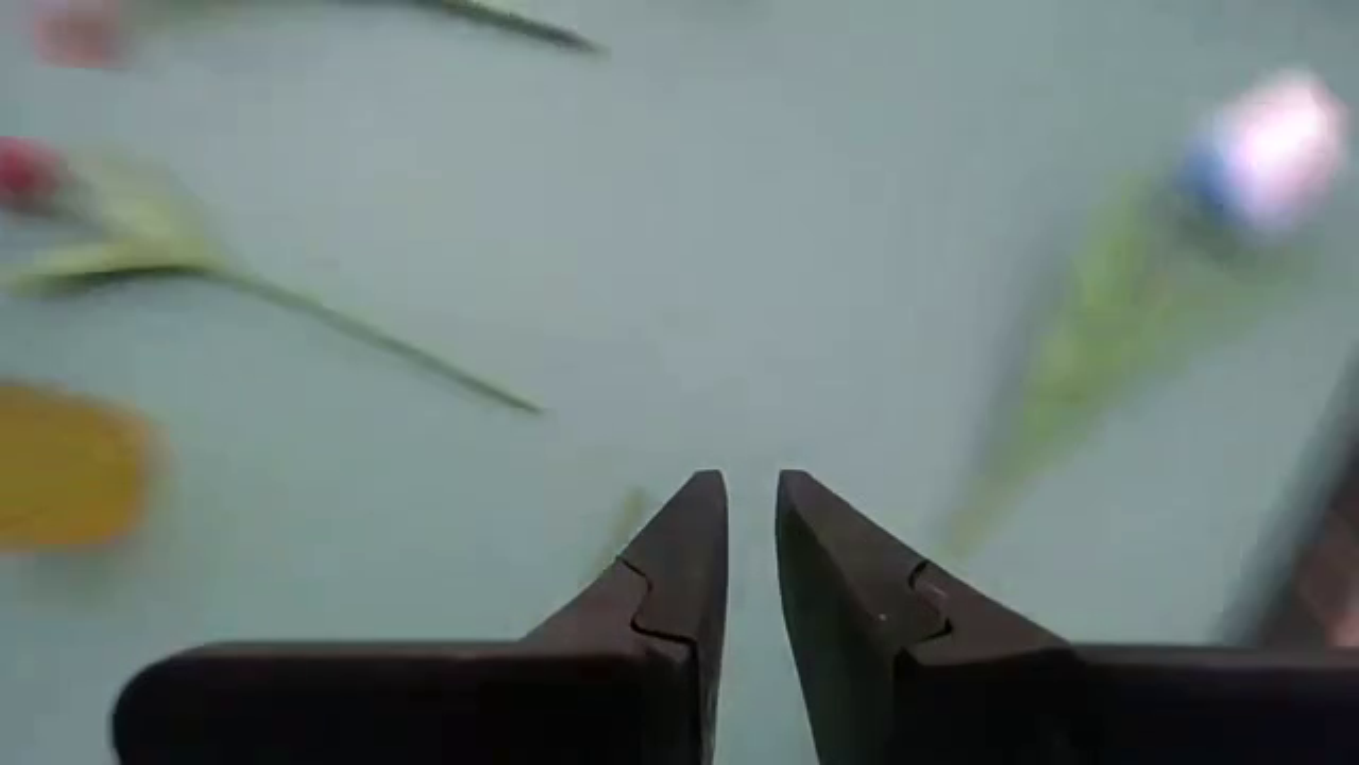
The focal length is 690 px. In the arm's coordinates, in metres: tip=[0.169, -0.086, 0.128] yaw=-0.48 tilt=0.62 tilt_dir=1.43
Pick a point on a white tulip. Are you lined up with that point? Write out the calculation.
White tulip: at (1273, 145)
Where the gripper would land if it went straight down: (811, 524)
Offset right in the image ≈ 0.159 m
Offset up in the image ≈ 0.124 m
Image right, in the arm's axes = (cos(yaw), sin(yaw)) = (cos(-0.48), sin(-0.48)) = (0.887, -0.462)
Image up, in the arm's axes = (-sin(yaw), cos(yaw)) = (0.462, 0.887)
Move = offset right × image right + offset up × image up = 0.159 × (0.887, -0.462) + 0.124 × (0.462, 0.887) = (0.198, 0.037) m
New position = tip + move = (0.169, -0.086) + (0.198, 0.037) = (0.367, -0.049) m
Length of the move = √(0.198² + 0.037²) = 0.201 m
Lined up (within 0.02 m)? 0.201 ≥ 0.02, so no
